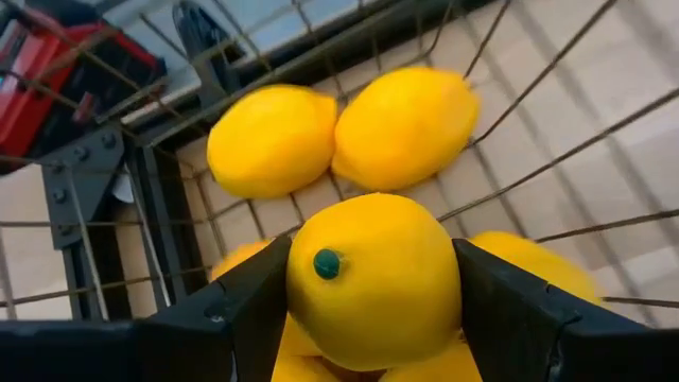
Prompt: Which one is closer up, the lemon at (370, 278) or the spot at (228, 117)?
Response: lemon at (370, 278)

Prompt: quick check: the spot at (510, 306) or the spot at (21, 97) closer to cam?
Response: spot at (510, 306)

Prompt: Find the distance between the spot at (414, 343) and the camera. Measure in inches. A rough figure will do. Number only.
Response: 3

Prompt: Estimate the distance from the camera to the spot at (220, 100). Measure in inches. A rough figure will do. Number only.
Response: 7

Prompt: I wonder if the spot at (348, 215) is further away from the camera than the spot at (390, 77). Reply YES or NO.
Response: NO

